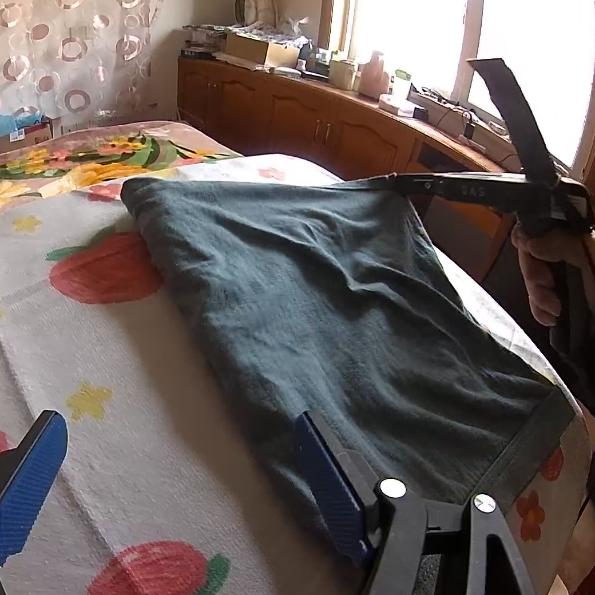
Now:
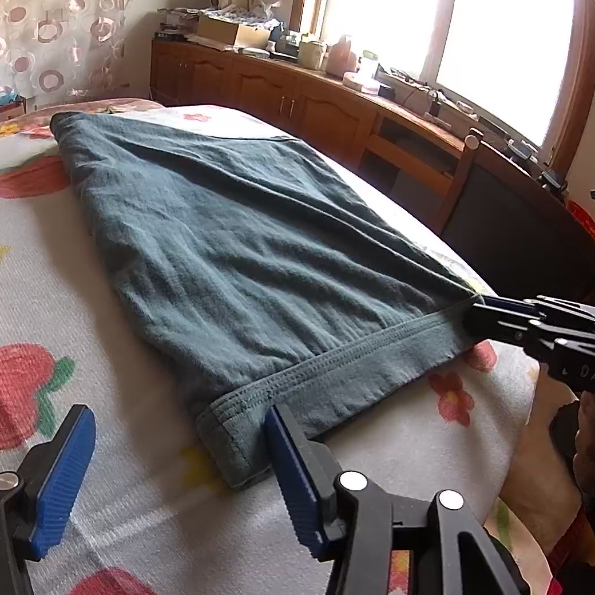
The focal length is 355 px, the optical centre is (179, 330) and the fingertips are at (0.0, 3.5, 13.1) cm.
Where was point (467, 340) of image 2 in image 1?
[547, 447]
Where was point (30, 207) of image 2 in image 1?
[119, 323]
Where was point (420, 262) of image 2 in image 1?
[510, 366]
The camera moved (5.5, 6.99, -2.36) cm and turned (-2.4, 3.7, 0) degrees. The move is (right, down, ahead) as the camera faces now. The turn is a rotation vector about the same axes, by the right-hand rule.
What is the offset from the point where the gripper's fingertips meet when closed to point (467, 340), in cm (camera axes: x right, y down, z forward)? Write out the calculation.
Match in image 1: (547, 447)
Lens distortion: too large to triangulate
Estimated depth ≈ 16.1 cm
Right of the camera ≈ 17.3 cm
Down from the camera ≈ 0.6 cm
Offset = (right, down, depth) - fingertips = (17.3, 0.6, 16.1) - (0.0, 3.5, 13.1) = (17.3, -2.9, 3.0) cm
Between the fingers? no
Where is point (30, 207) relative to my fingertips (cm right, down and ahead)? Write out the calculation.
Match in image 1: (119, 323)
Lens distortion: too large to triangulate
Estimated depth ≈ 21.2 cm
Right of the camera ≈ -9.9 cm
Down from the camera ≈ -8.2 cm
Offset = (right, down, depth) - fingertips = (-9.9, -8.2, 21.2) - (0.0, 3.5, 13.1) = (-9.9, -11.7, 8.1) cm
Between the fingers? no
